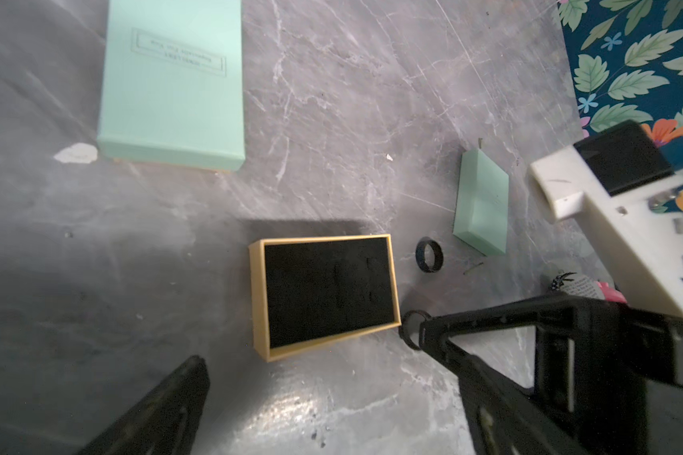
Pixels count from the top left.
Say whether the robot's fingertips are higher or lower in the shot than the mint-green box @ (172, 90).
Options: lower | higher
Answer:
lower
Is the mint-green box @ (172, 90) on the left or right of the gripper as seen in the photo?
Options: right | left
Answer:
left
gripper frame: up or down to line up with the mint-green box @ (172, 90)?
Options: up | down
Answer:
up
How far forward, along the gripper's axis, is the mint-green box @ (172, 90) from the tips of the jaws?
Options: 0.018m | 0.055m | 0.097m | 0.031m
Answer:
0.055m
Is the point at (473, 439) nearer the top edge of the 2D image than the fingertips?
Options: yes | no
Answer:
no
